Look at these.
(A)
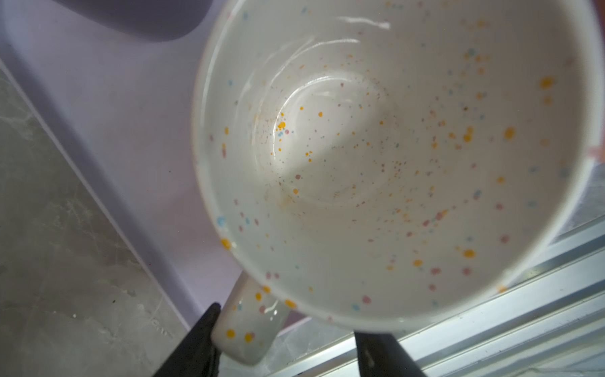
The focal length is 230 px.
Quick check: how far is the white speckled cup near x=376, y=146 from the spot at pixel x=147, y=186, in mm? 149
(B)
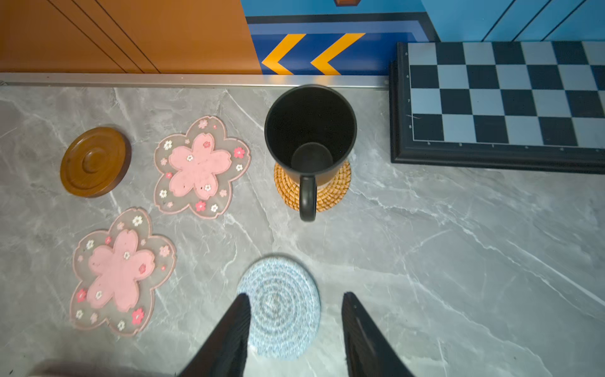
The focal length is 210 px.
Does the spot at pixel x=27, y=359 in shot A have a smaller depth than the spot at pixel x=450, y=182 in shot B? Yes.
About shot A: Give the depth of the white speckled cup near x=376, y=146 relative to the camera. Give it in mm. 132
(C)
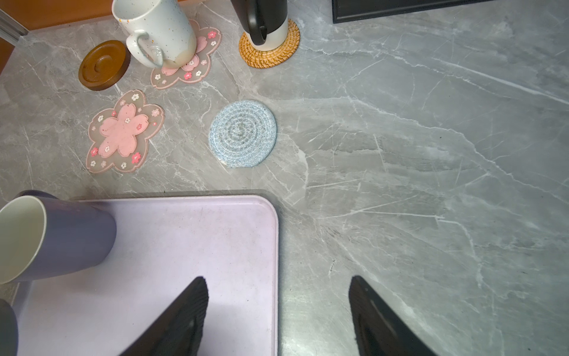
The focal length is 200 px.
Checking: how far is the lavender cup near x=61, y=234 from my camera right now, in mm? 225
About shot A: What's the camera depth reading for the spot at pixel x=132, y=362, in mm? 175
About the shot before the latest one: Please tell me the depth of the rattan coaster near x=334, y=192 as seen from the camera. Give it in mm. 287
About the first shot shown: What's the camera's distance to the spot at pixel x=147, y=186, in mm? 146
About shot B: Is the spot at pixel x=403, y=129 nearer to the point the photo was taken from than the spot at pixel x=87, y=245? Yes.
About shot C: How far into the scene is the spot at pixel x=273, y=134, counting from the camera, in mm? 288
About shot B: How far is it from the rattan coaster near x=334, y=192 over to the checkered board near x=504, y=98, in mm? 237
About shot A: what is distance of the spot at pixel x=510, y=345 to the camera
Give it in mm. 175
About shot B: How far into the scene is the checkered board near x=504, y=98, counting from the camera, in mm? 263
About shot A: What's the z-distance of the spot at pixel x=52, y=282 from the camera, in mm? 162
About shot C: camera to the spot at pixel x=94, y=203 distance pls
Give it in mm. 309
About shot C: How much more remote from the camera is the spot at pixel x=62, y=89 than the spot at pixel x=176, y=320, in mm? 352
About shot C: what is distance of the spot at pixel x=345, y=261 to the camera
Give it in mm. 230
